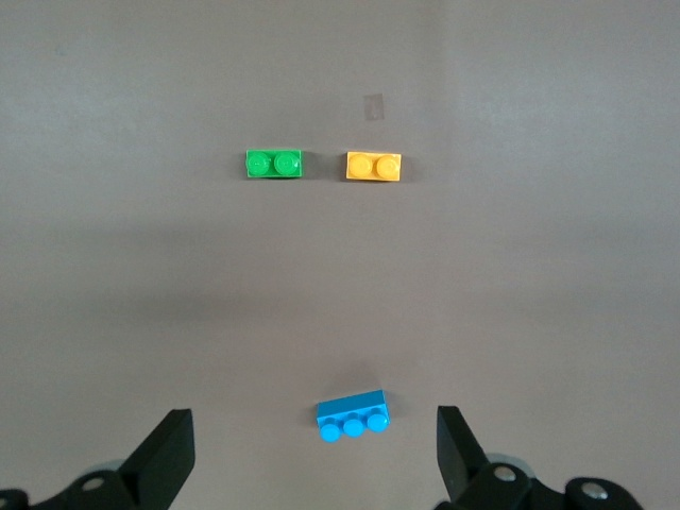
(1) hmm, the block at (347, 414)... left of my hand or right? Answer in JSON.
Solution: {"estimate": "right"}
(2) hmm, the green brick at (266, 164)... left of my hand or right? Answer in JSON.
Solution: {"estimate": "left"}
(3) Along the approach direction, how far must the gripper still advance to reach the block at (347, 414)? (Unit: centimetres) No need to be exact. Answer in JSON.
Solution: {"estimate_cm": 37}
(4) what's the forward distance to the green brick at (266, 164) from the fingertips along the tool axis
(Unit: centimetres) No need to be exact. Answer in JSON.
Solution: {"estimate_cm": 31}
